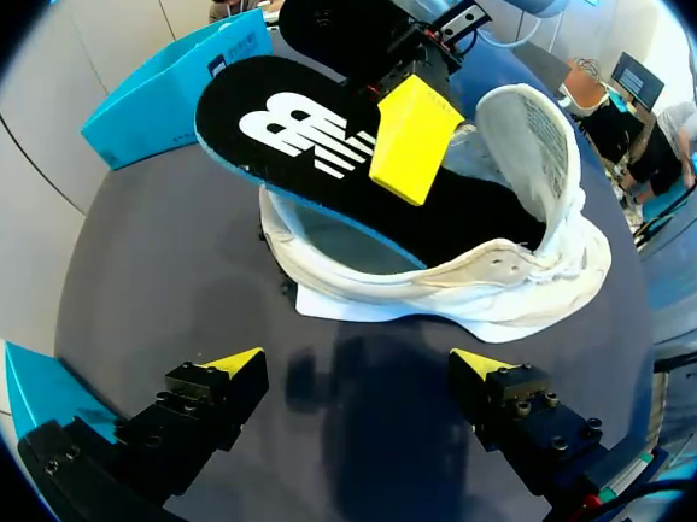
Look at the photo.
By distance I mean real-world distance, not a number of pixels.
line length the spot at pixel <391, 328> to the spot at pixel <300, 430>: 11.1 centimetres
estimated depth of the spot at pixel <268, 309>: 20.7 centimetres
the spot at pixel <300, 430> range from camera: 16.5 centimetres
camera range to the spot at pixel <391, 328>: 19.2 centimetres
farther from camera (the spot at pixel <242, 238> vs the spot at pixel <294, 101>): the spot at pixel <242, 238>
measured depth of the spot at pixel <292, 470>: 15.1 centimetres
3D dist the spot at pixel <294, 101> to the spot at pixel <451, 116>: 5.6 centimetres
